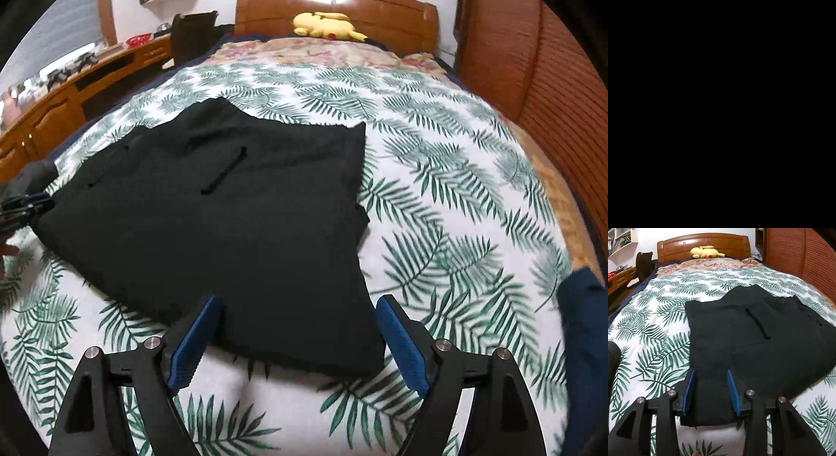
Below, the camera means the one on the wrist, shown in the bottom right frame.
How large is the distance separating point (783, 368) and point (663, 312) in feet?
1.080

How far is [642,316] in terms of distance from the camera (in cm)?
27.8

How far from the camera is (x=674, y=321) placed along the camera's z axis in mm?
242

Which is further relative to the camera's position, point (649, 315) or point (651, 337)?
point (649, 315)

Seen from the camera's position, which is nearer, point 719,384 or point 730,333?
point 719,384

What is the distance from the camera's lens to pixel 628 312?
0.312 metres

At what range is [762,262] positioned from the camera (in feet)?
3.785

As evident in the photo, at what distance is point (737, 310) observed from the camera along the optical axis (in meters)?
0.234

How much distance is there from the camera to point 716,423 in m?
0.089

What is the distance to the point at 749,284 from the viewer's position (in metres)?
0.467

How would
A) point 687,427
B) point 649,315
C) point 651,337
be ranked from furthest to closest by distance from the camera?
point 649,315
point 651,337
point 687,427

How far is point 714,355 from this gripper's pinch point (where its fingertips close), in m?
0.032

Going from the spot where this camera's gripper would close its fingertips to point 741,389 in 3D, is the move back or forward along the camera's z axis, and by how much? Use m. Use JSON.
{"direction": "back", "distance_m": 0.042}

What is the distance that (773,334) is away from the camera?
180 millimetres

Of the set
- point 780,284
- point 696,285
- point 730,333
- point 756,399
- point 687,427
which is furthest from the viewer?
point 780,284

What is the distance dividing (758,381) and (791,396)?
6.4 cm

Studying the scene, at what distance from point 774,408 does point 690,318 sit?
8.82 inches

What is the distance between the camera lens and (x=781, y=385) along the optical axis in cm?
12.2

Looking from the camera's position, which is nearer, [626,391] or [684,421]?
[684,421]

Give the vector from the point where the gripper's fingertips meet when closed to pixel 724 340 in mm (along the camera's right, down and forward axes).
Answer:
(17, -41, 46)

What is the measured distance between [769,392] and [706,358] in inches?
3.94

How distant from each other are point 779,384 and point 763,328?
10.4 cm

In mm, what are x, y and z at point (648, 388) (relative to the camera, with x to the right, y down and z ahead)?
(-121, 77, 136)

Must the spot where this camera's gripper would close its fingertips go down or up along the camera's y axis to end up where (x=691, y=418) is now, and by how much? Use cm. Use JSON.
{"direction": "down", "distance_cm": 4.2}

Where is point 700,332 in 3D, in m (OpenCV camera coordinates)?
(-0.038, -0.018, 0.193)

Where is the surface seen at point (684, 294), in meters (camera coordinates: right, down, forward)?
(-0.140, -0.183, 0.368)

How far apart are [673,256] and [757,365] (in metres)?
1.741
